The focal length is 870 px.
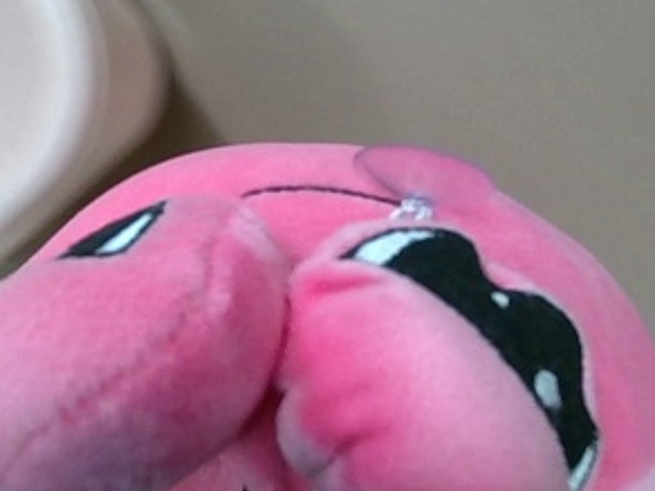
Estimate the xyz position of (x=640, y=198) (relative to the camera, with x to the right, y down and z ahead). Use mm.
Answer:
(152, -23, 414)

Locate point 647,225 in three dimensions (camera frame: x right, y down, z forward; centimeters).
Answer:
(15.5, -1.0, 41.6)

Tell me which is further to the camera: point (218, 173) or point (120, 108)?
point (120, 108)

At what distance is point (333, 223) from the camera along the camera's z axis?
0.533 feet

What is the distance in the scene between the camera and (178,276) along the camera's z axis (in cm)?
12.6

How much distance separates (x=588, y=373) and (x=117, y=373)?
0.078 m

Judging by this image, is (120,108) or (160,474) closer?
(160,474)

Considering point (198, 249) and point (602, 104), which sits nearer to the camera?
point (198, 249)

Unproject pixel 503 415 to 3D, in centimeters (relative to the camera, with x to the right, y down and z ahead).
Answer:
(2.4, 2.3, 11.7)

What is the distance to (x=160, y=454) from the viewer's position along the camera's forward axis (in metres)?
0.117

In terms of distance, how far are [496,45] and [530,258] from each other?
0.273 m

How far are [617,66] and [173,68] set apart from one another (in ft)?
0.732

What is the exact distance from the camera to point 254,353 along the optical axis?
0.413 ft

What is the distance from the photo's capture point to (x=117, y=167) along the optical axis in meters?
0.463

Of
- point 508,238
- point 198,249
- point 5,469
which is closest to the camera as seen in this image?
point 5,469

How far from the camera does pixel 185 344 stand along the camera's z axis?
12.0 cm

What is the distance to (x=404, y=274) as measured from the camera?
0.460 feet

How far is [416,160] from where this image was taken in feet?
0.597

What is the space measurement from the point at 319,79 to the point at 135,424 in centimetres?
34.1

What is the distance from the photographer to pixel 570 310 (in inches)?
6.29

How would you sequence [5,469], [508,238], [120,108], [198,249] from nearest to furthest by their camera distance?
1. [5,469]
2. [198,249]
3. [508,238]
4. [120,108]

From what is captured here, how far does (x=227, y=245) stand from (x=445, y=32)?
313mm
